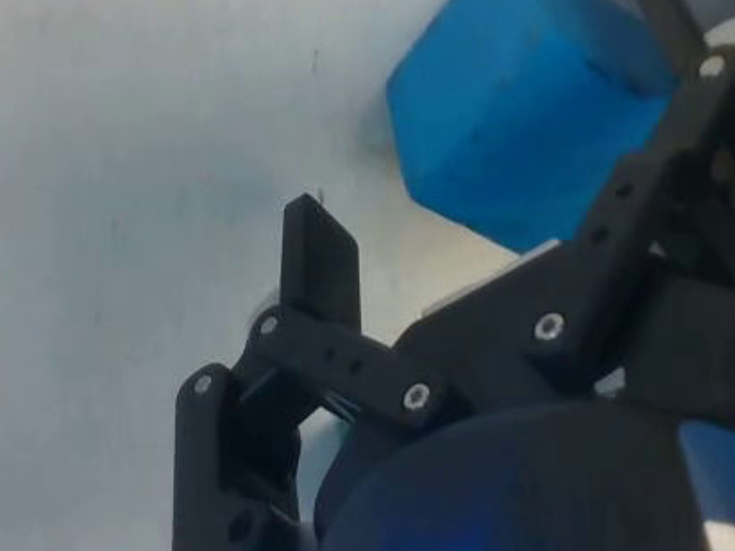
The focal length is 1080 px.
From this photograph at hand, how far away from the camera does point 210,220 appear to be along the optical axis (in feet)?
0.99

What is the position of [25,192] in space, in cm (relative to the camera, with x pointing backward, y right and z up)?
(-29.1, -9.2, 2.2)

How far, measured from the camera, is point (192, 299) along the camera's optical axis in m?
0.32

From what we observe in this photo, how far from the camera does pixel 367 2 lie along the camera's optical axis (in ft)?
0.86

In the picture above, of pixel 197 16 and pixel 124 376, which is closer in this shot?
pixel 197 16

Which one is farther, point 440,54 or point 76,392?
point 76,392

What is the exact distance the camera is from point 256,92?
0.28 metres

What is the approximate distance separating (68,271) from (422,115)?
0.12 metres

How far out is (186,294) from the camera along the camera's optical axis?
0.32 m

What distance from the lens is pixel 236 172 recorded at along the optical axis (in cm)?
29.3

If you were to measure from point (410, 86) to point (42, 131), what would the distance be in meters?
0.10

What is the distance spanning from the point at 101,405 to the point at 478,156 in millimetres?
172

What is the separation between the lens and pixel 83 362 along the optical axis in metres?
0.33

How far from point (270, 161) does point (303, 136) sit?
1.2 centimetres

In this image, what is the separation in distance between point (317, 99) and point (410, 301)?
7.8cm

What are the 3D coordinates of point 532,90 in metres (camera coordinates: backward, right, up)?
(-0.219, 0.033, 0.037)

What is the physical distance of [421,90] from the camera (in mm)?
254

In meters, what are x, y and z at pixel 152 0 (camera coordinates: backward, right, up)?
(-0.258, -0.051, 0.066)

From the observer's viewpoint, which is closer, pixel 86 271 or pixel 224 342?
pixel 86 271

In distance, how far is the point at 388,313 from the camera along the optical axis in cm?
33.3

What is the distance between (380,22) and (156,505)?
0.656 feet

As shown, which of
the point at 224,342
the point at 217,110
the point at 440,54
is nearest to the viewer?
the point at 440,54

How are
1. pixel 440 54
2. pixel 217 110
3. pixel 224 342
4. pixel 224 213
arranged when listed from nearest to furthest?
pixel 440 54, pixel 217 110, pixel 224 213, pixel 224 342
